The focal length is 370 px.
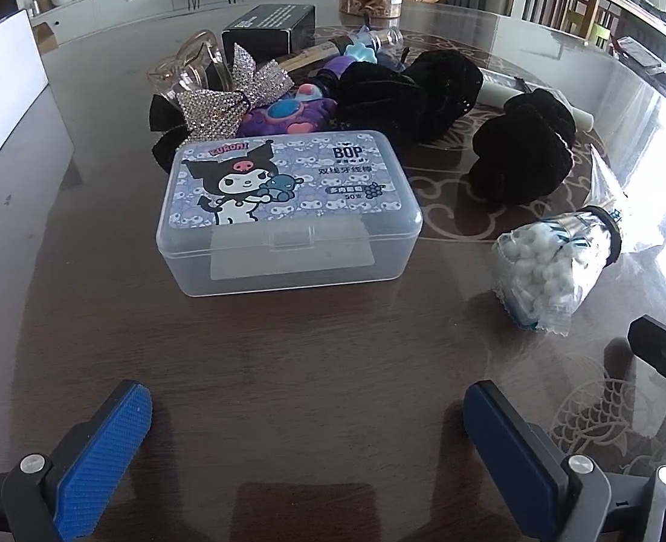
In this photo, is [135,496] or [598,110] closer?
[135,496]

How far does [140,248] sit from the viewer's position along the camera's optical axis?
0.453ft

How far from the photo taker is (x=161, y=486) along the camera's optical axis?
3.42 inches

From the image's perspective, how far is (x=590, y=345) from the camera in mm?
123

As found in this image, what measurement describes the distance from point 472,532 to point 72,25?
325.0 centimetres

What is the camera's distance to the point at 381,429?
103mm

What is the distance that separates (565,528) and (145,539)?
0.105 metres

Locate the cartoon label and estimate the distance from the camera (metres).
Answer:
(289, 210), 0.108 metres

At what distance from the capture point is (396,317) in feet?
0.416

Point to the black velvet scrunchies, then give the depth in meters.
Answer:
(440, 91), 0.170 meters

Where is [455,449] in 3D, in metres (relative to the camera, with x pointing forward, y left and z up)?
(0.100, -0.038, -0.053)

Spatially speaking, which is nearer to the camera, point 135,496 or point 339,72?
point 135,496

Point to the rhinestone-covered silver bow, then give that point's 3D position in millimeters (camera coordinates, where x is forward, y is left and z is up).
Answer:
(234, 100), at (160, 45, 82)

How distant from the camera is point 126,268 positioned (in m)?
0.132

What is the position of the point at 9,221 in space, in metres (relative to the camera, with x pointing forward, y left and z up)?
(0.145, 0.176, 0.029)

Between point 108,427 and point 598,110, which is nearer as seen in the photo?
point 108,427

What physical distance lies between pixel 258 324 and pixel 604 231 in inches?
5.54

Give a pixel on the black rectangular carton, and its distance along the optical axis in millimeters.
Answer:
(269, 26), 243 millimeters

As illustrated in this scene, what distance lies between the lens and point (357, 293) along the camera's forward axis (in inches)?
5.19

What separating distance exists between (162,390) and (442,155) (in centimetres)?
17.3

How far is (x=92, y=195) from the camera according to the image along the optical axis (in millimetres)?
157
